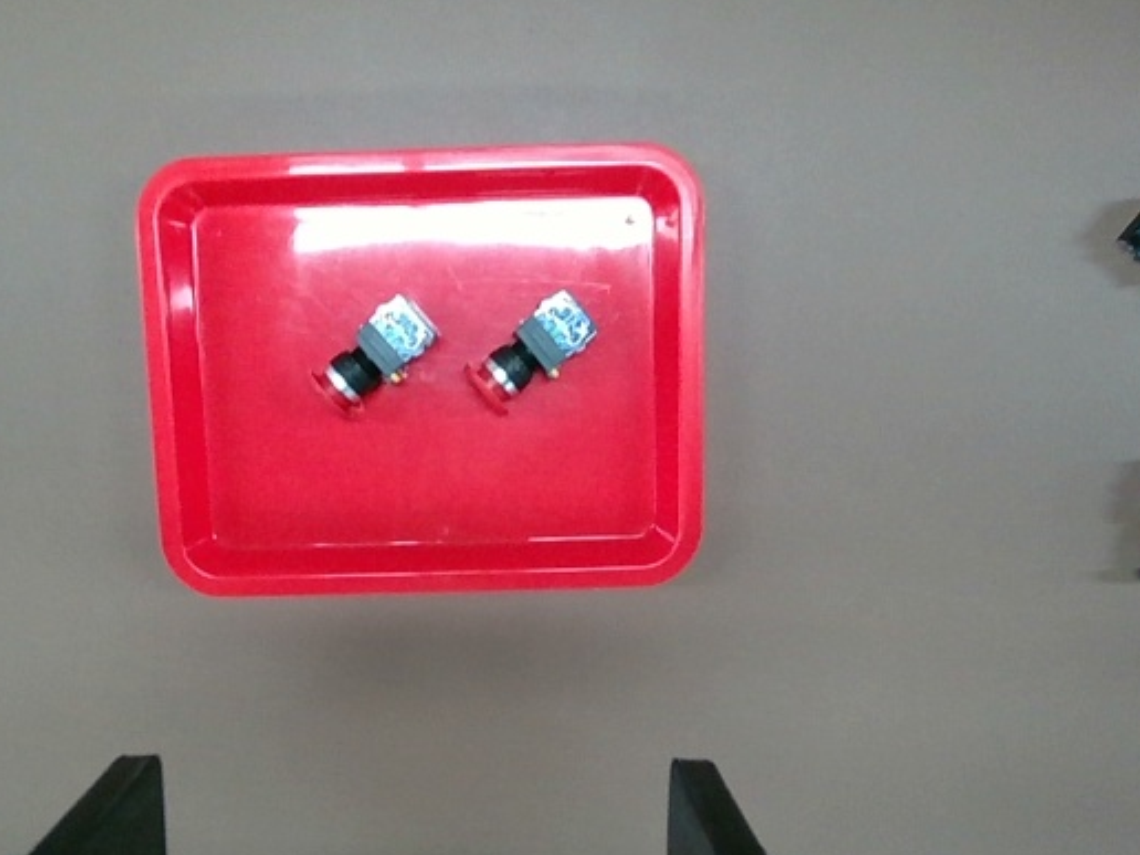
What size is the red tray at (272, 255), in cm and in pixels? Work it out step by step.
Actual size ≈ 32.9 cm
Edges: (152, 377), (702, 363)
Size in the image = √((702 - 152)² + (377 - 363)²) = 550 px
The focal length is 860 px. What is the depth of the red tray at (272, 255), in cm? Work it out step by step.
Distance = focal length × actual size / size in the image = 860 × 32.9 / 550 = 51.4 cm
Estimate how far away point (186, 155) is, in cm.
52.2
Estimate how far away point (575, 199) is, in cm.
52.3
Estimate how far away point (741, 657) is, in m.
0.56
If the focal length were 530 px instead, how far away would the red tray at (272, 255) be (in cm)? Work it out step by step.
Distance = focal length × actual size / size in the image = 530 × 32.9 / 550 = 31.7 cm
